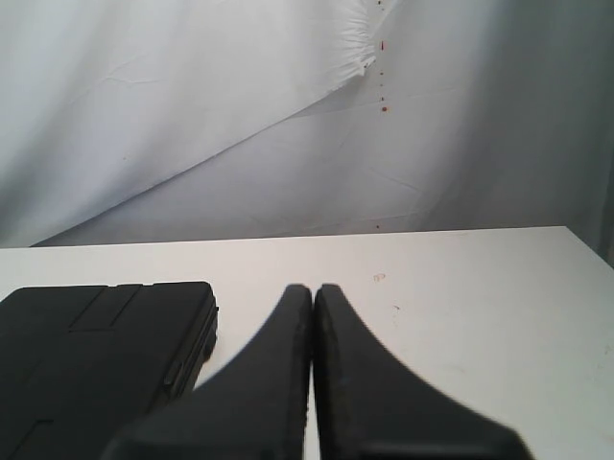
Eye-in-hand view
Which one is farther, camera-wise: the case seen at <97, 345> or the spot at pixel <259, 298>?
Looking at the case seen at <97, 345> and the spot at pixel <259, 298>, the one further back is the spot at pixel <259, 298>.
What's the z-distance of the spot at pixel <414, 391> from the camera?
The spot at pixel <414, 391> is at a depth of 2.7 inches.
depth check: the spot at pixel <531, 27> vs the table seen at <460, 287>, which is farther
Between the spot at pixel <531, 27> and the table seen at <460, 287>, the more distant from the lens is the spot at pixel <531, 27>.
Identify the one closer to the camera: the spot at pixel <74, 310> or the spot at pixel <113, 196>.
Of the spot at pixel <113, 196> and the spot at pixel <74, 310>, the one nearer the lens is the spot at pixel <74, 310>.
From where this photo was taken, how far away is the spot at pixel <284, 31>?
The estimated depth of the spot at pixel <284, 31> from the camera is 32.6 inches.
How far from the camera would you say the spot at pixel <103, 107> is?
The camera depth at the spot at pixel <103, 107> is 35.0 inches.
